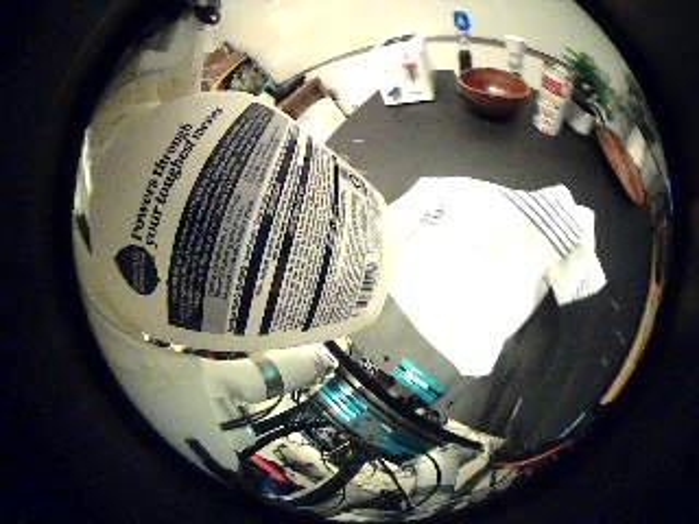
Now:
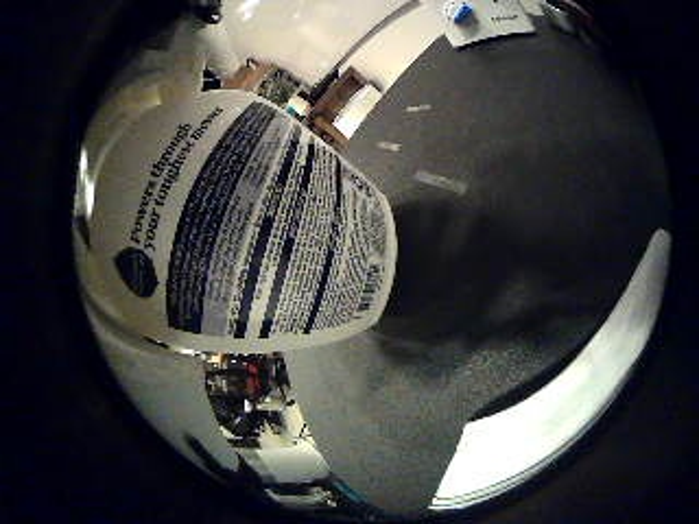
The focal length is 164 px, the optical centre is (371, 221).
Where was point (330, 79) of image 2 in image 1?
[297, 84]
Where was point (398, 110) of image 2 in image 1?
[350, 139]
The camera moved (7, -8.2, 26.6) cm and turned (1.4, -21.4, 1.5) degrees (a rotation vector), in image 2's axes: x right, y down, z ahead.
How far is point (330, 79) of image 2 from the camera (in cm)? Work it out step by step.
In image 1: (297, 84)
Lens distortion: too large to triangulate
Depth by eye ≈ 85.7 cm
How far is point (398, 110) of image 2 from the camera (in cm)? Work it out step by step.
In image 1: (350, 139)
Lens distortion: too large to triangulate
Depth by eye ≈ 21.2 cm
